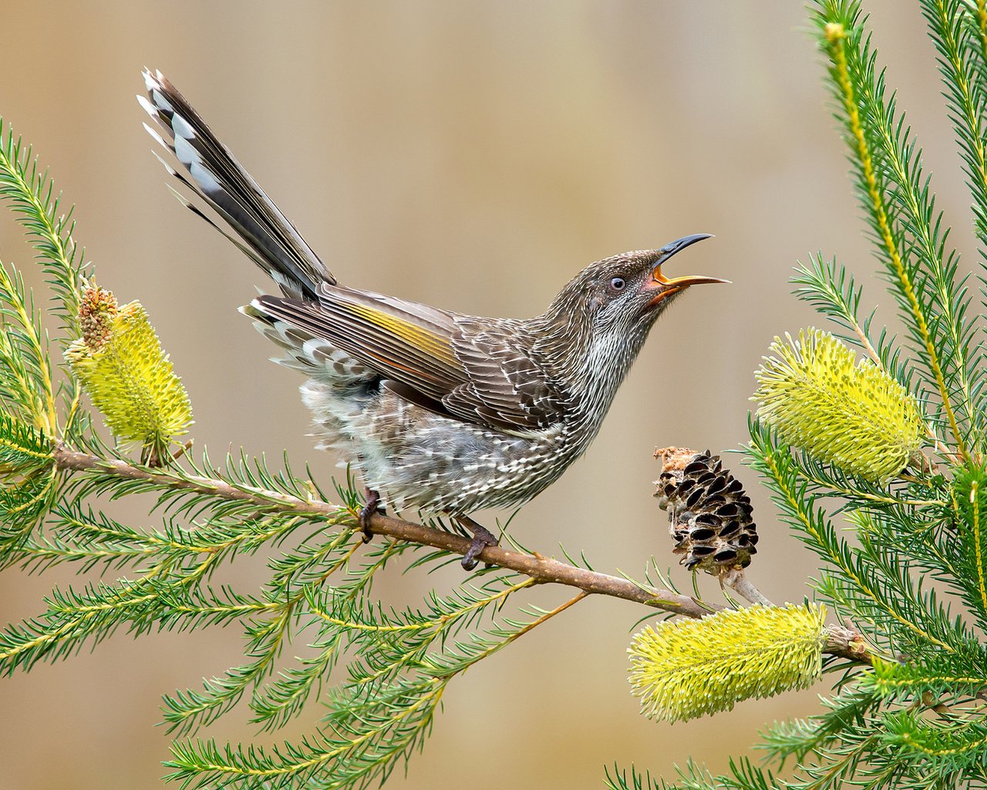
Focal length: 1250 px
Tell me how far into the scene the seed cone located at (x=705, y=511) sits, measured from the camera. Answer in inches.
18.2 in.
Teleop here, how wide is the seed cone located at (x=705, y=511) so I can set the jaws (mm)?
31 mm.
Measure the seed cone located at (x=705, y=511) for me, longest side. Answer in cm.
5.0 cm.
